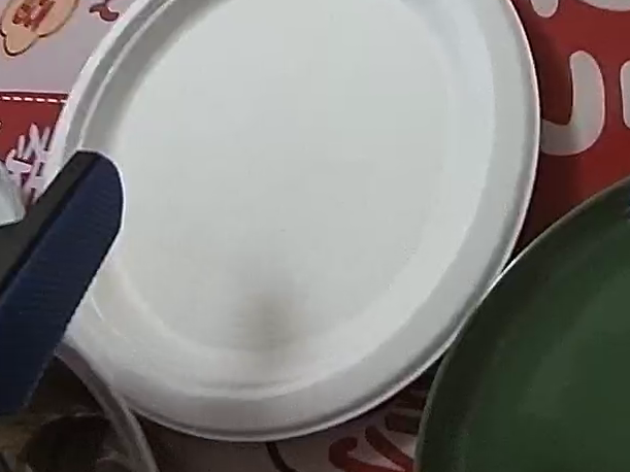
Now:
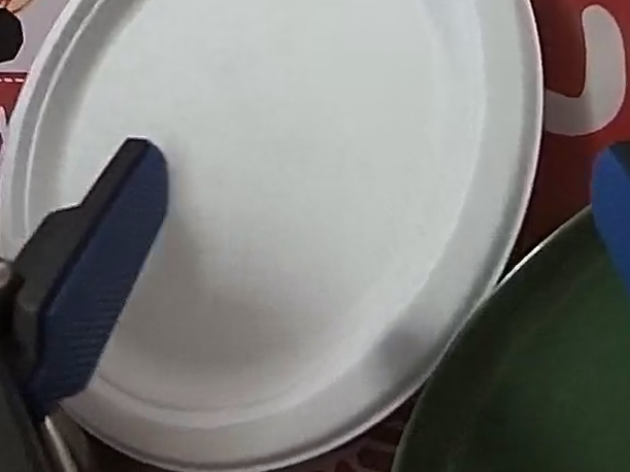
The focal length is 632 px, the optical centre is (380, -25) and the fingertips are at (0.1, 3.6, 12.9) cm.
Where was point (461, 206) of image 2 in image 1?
[474, 212]
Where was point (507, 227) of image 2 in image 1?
[511, 228]
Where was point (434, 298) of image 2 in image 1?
[451, 285]
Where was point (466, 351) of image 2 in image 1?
[479, 328]
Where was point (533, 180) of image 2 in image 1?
[531, 191]
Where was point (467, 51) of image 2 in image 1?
[477, 87]
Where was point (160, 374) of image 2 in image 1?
[195, 357]
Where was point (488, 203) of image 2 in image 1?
[496, 210]
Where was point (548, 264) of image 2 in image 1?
[544, 254]
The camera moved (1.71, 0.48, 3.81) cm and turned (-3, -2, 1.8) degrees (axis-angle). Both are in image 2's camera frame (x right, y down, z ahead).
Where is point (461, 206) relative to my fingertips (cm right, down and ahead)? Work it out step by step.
Same point in image 1: (474, 212)
Lens distortion: significant, but it mostly cancels in the depth
With the camera's turn undone = (474, 212) rotated by (3, 2, -1.8) degrees = (502, 173)
Parallax in x = 502 - 461 = 41 px
Pixels from centre = 502 - 380 = 122 px
Depth = (focal length * move right - pixels from centre * move ahead) / parallax = (632 * 1.71 - 122 * 3.81) / 41 = (1080.72 - 464.82) / 41 = 615.9 / 41 = 15.0 cm
Right of the camera ≈ 2.0 cm
Down from the camera ≈ 5.8 cm
From the fingertips = (right, down, depth) - fingertips = (2.0, 5.8, 15.0) - (0.1, 3.6, 12.9) = (1.9, 2.2, 2.1) cm
Between the fingers? no
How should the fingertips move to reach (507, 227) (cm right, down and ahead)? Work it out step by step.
Same point in image 1: (511, 228)
Lens distortion: too large to triangulate
Estimated depth ≈ 14.0 cm
Right of the camera ≈ 3.0 cm
Down from the camera ≈ 6.0 cm
From the fingertips = (right, down, depth) - fingertips = (3.0, 6.0, 14.0) - (0.1, 3.6, 12.9) = (2.9, 2.4, 1.1) cm
Between the fingers? no
